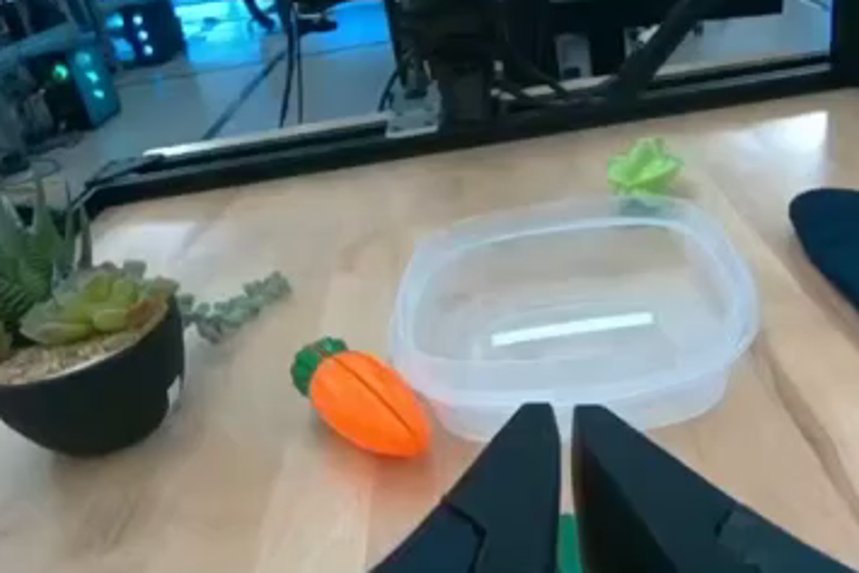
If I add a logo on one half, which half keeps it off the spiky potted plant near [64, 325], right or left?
Right.

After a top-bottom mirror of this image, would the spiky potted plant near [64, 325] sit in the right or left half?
Left.

